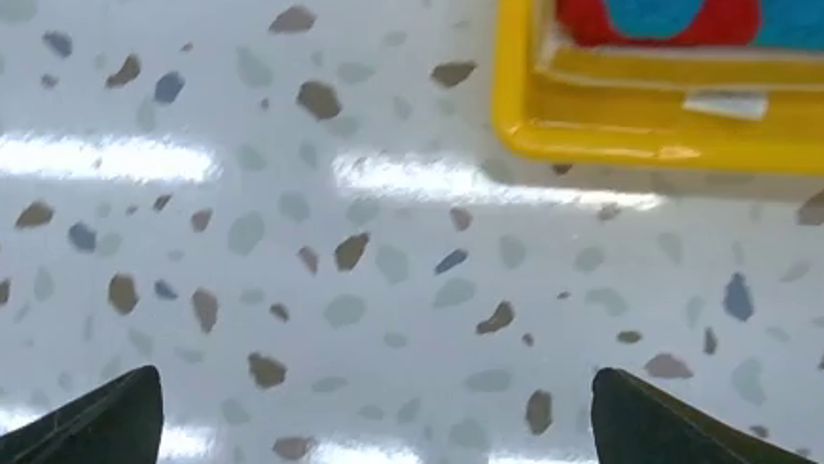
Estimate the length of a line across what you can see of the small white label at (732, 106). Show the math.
Actual size ≈ 3.4 cm
Edges: (684, 106), (768, 106)
Size in the image = 768 - 684 = 84 px
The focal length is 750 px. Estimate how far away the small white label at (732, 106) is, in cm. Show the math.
Depth = focal length × actual size / size in the image = 750 × 3.4 / 84 = 30.4 cm
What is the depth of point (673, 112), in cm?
31.8
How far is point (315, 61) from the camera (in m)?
0.340
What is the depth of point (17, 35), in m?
0.349
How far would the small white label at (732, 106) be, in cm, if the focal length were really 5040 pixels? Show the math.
Depth = focal length × actual size / size in the image = 5040 × 3.4 / 84 = 204.0 cm
